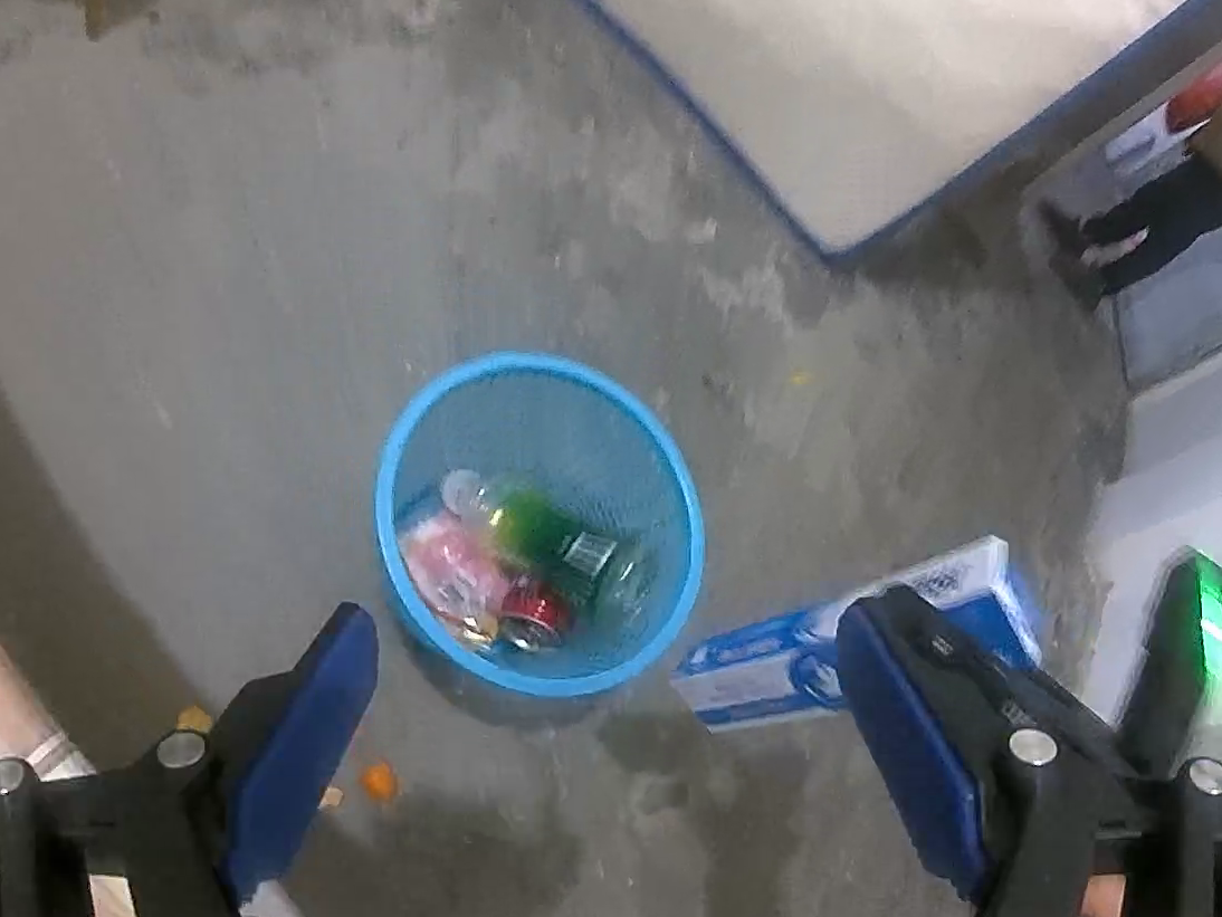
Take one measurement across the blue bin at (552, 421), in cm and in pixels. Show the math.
Real size ≈ 24.6 cm
Edges: (539, 354), (539, 696)
Apparent size = 696 - 354 = 342 px
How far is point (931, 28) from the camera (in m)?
0.83
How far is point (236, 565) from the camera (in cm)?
55.2
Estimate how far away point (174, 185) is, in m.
0.64
